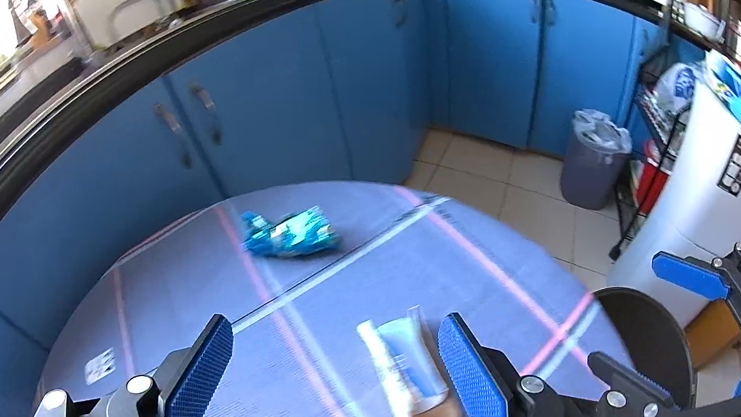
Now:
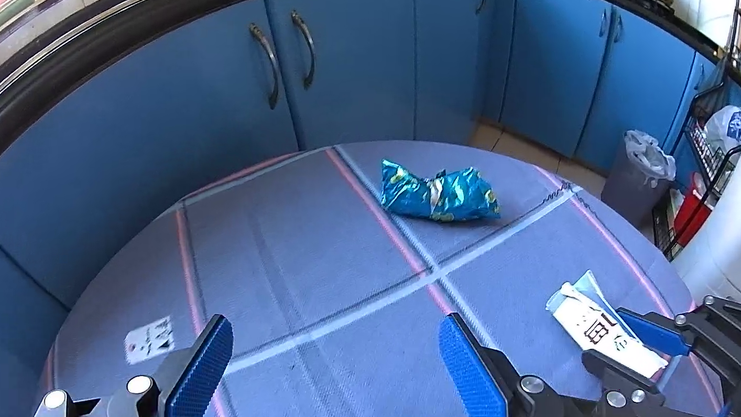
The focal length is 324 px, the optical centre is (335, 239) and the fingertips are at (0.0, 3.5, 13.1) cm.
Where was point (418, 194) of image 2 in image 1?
[265, 238]
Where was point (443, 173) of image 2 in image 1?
[289, 216]
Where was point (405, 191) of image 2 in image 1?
[255, 238]
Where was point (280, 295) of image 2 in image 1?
[179, 329]
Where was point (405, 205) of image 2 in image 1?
[259, 249]
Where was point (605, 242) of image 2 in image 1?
[462, 251]
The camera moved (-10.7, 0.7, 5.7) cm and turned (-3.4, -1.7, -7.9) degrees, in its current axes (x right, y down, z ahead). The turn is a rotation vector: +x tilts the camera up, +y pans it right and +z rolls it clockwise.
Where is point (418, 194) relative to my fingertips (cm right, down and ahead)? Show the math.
Same point in image 1: (265, 238)
Lens distortion: small
With the camera's turn undone = (265, 238) rotated by (3.4, 1.7, 7.9) degrees = (277, 210)
Disparity in x = 277 − 418 = -141 px
Pixels from centre = 277 − 335 = -58 px
Depth = (focal length × move right − pixels from centre × move ahead) ÷ disparity = (324 × (-10.7) − (-58) × 5.7) ÷ (-141) = (-3466.8 − (-330.6)) ÷ (-141) = -3136.2 ÷ (-141) = 22.2 cm
Right of the camera ≈ 5.9 cm
Down from the camera ≈ -3.2 cm
Offset = (right, down, depth) − fingertips = (5.9, -3.2, 22.2) − (0.0, 3.5, 13.1) = (5.9, -6.7, 9.1) cm
Between the fingers? no
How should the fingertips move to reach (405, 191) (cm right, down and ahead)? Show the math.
Same point in image 1: (255, 238)
Lens distortion: small
With the camera's turn undone = (255, 238) rotated by (3.4, 1.7, 7.9) degrees = (267, 209)
Disparity in x = 267 − 405 = -138 px
Pixels from centre = 267 − 335 = -68 px
Depth = (focal length × move right − pixels from centre × move ahead) ÷ disparity = (324 × (-10.7) − (-68) × 5.7) ÷ (-138) = (-3466.8 − (-387.6)) ÷ (-138) = -3079.2 ÷ (-138) = 22.3 cm
Right of the camera = (x − centre x) × depth ÷ focal length = (405 − 335) × 22.3 ÷ 324 = 4.8 cm
Down from the camera = (y − centre y) × depth ÷ focal length = (191 − 239) × 22.3 ÷ 324 = -3.3 cm
Offset = (right, down, depth) − fingertips = (4.8, -3.3, 22.3) − (0.0, 3.5, 13.1) = (4.8, -6.8, 9.2) cm
Between the fingers? no
